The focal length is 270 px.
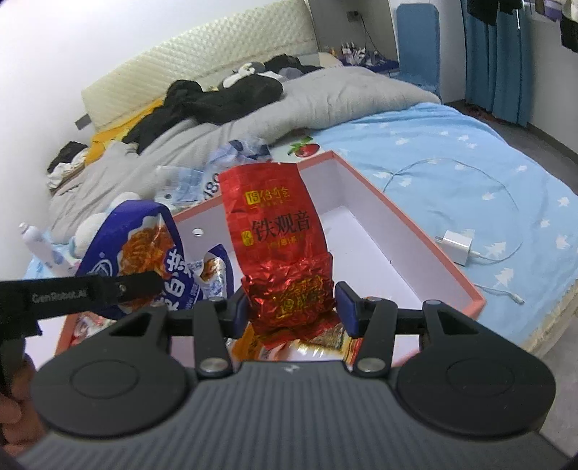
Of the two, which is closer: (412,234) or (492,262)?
(412,234)

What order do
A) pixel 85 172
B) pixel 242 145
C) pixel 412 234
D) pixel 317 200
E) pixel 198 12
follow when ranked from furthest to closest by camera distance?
pixel 198 12 > pixel 85 172 > pixel 242 145 > pixel 317 200 > pixel 412 234

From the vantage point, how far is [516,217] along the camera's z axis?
35.4 centimetres

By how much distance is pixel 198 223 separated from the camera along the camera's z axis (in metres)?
0.442

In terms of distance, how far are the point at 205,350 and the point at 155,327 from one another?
0.067 feet

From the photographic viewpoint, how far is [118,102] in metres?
1.544

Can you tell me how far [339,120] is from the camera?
74.6 centimetres

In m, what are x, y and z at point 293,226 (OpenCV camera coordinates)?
(0.000, 0.002, 0.138)

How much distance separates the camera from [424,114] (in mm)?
685

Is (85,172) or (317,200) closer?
(317,200)

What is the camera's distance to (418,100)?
0.727 m

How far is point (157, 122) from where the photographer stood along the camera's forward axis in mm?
915

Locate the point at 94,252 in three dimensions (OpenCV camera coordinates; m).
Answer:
(-0.148, 0.021, 0.158)

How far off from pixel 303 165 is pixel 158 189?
0.442m

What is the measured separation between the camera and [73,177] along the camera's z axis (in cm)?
144.3

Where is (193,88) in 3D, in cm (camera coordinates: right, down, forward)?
(-47.5, -64.4, 109.4)

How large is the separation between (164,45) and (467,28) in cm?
231.3

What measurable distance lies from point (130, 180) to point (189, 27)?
1.532m

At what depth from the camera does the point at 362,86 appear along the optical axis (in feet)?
2.534

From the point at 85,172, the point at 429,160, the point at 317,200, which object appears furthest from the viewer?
the point at 85,172

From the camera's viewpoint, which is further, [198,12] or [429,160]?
[198,12]

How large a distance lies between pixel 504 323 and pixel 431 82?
1557mm

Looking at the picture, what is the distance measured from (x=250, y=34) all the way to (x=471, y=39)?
1.723 m
